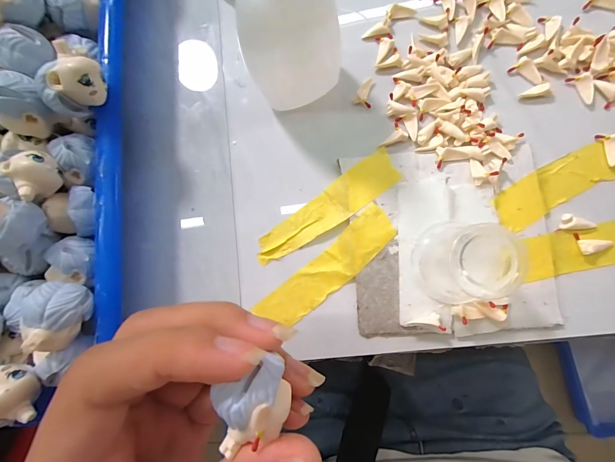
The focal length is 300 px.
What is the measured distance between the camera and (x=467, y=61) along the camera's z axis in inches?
6.30

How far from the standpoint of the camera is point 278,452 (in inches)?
3.31

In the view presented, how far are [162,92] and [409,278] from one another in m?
0.172

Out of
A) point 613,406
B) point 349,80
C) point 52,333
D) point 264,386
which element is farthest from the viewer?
point 613,406

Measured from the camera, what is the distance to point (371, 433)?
256 mm

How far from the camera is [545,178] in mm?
149

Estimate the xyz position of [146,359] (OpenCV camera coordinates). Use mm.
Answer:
(-41, 32, 77)

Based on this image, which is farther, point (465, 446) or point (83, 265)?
point (465, 446)

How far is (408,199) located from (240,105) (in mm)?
107

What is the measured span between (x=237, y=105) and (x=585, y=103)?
18.1 centimetres

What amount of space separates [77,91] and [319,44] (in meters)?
0.108

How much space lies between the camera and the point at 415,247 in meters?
0.146

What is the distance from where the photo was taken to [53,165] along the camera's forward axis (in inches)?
5.39

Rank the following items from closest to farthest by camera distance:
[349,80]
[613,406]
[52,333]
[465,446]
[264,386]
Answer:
[264,386], [52,333], [349,80], [465,446], [613,406]

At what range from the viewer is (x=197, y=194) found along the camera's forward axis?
0.551 ft

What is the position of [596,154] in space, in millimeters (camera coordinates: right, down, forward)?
(142, -38, 148)

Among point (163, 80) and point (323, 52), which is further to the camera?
point (163, 80)

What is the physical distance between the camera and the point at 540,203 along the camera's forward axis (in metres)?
0.147

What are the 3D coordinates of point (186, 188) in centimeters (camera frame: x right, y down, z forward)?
(-6.7, -2.4, 16.9)

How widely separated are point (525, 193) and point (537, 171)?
13 mm

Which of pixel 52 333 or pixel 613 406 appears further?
pixel 613 406

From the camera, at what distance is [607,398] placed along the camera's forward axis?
0.743 metres

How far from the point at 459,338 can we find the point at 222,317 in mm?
113
